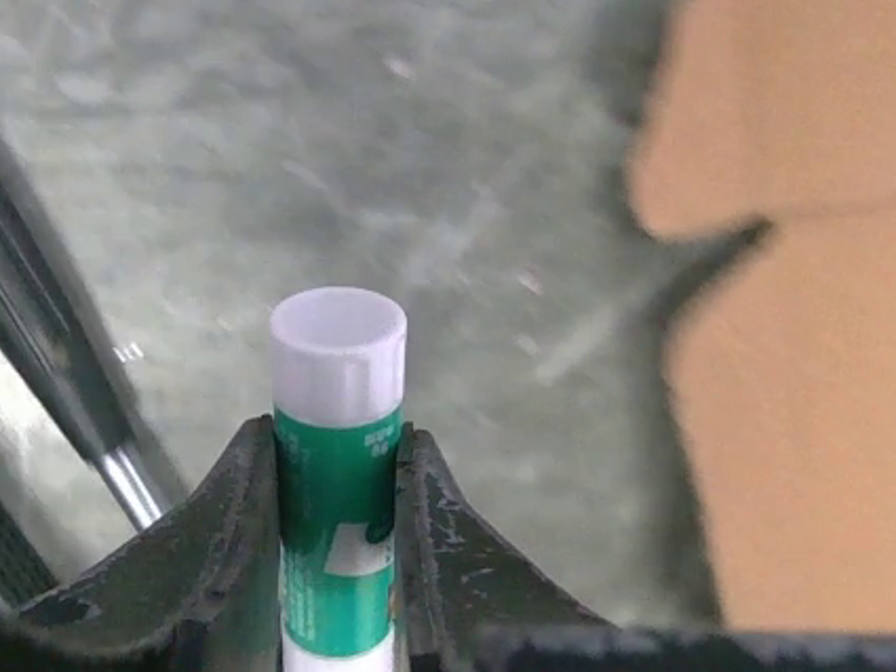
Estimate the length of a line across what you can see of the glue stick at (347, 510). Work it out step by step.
Actual size ≈ 1.3 cm
Edge pixels: (281, 510), (393, 510)
Size in pixels = 393 - 281 = 112 px
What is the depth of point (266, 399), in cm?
21.2
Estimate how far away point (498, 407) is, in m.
0.228
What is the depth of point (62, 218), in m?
0.185
